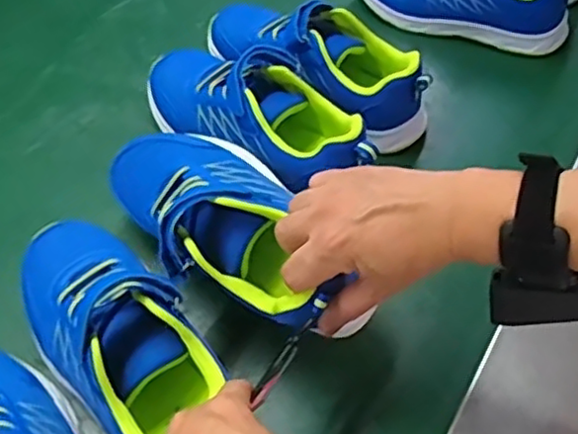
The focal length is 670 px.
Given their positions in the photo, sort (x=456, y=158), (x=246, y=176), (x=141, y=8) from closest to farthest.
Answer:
(x=246, y=176) → (x=456, y=158) → (x=141, y=8)

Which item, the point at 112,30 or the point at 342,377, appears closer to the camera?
the point at 342,377

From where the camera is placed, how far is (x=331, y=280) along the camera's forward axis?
403mm

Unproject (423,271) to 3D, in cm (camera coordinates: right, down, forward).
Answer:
(7.8, 3.1, 38.2)

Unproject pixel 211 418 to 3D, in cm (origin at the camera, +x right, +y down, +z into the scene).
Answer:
(-3.6, 9.7, 33.0)

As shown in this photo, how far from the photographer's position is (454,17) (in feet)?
2.27

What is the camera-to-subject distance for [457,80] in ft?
2.34

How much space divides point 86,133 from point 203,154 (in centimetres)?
18.6

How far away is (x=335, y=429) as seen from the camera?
19.44 inches

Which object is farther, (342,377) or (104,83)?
(104,83)

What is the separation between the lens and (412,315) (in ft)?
1.74

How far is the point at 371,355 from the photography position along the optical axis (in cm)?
52.1

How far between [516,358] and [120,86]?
45.7 centimetres

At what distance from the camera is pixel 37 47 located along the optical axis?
71.5 cm

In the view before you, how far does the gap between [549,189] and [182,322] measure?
24.0 centimetres

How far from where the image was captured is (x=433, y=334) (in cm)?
51.9

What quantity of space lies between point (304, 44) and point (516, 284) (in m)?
0.30

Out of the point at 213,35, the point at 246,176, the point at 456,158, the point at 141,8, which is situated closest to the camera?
the point at 246,176

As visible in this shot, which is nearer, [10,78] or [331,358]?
[331,358]

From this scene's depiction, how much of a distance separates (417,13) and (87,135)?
364mm

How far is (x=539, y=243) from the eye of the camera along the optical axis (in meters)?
0.34

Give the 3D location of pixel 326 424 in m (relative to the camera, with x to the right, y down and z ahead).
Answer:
(0.029, 0.152, 0.496)

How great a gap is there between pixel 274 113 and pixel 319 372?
8.78 inches
